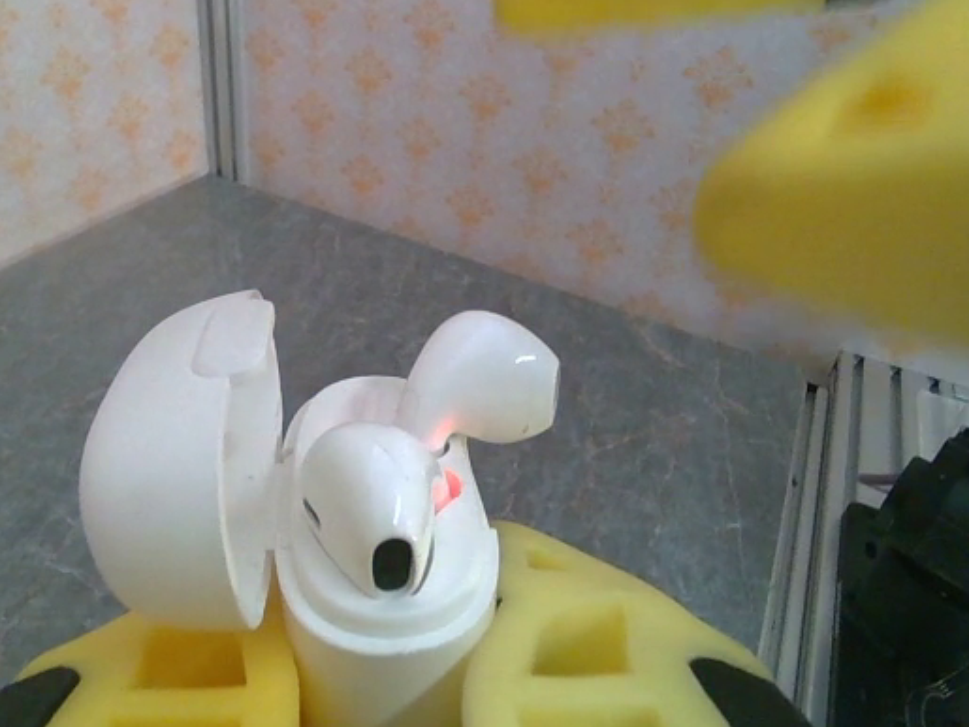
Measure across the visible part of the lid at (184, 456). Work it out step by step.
Real size ≈ 1.8 cm
Opposite edges: (86, 449), (273, 463)
Size in pixels = sqrt((273 - 86)^2 + (463 - 449)^2) = 188 px
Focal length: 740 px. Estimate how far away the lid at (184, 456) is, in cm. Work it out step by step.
Depth = focal length * real size / size in pixels = 740 * 1.8 / 188 = 7.1 cm
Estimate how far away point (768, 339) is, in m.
0.715
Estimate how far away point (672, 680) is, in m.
0.064
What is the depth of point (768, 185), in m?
0.062
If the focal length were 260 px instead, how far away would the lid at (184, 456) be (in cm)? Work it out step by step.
Depth = focal length * real size / size in pixels = 260 * 1.8 / 188 = 2.5 cm
